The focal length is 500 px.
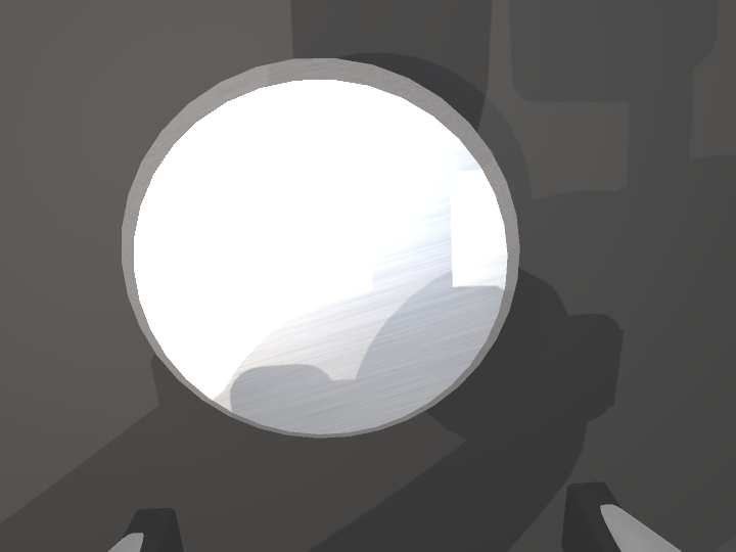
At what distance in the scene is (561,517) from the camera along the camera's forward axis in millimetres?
175

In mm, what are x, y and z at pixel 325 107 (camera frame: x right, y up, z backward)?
(-8, 31, -94)

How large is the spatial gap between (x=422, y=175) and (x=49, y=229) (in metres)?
0.10

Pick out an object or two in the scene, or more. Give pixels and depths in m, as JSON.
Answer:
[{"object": "can", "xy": [320, 247], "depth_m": 0.102}]

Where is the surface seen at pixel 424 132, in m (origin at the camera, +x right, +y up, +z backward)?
(0.011, 0.028, -0.096)

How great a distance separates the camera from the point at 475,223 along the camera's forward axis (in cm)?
10.3

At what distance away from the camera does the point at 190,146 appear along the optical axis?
0.310 feet

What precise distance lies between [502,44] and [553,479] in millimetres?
137

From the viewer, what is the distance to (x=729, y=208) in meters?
0.14

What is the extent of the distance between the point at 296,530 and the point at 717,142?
17.3 cm

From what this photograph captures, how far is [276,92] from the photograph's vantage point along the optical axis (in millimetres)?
92

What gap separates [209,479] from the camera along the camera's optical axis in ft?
0.53

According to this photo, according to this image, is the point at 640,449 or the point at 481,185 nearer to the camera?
the point at 481,185

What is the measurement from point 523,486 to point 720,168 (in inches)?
4.49

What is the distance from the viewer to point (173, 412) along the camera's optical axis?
0.500 ft

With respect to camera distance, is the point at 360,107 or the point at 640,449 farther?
the point at 640,449

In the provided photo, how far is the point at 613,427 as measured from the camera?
0.537 feet

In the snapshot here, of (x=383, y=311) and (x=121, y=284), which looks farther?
(x=121, y=284)
